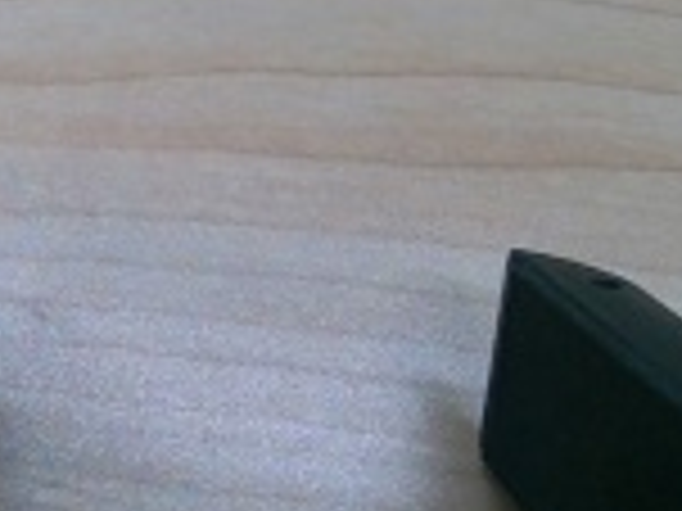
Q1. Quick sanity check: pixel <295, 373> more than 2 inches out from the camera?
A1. yes

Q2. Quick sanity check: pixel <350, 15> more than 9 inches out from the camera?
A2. no

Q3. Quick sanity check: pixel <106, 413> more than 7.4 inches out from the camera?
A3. no

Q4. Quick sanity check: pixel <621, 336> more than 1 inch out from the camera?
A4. yes

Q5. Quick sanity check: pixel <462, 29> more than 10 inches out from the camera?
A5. no

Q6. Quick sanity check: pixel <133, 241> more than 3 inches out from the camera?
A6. yes

